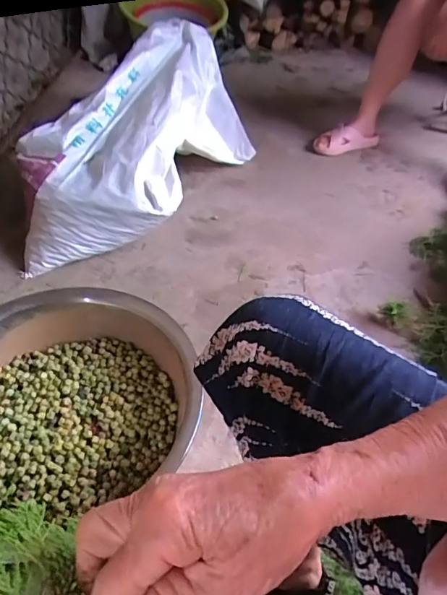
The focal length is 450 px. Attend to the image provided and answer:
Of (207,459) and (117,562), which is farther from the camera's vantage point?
(207,459)

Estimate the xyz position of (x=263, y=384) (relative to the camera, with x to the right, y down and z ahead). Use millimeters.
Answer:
(37, 80, 412)

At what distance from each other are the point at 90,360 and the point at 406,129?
1376 millimetres

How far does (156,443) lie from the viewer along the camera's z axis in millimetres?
727

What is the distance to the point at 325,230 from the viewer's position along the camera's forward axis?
1216 millimetres

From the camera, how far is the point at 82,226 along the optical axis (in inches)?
40.20

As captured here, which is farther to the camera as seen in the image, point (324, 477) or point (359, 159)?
point (359, 159)

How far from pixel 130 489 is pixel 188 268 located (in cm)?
54.3

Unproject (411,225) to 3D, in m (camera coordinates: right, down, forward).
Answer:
(0.505, -0.193, 1.199)

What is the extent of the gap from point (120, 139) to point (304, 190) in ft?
1.791

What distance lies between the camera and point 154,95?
107.3cm

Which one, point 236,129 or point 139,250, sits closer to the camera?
point 139,250

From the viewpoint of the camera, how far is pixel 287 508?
0.202 meters

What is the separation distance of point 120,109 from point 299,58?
1.190 meters

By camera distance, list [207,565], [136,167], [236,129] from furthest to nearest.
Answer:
[236,129] > [136,167] > [207,565]

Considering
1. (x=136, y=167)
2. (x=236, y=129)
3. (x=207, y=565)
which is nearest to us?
(x=207, y=565)

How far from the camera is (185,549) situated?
0.636ft

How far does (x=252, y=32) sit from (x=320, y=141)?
0.822 meters

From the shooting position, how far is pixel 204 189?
1.298 meters

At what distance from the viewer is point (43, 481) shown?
680 mm

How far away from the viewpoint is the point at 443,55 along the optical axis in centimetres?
154.6

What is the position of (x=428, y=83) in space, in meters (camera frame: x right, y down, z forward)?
(0.807, -0.844, 1.761)

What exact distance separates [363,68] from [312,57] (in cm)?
44.0
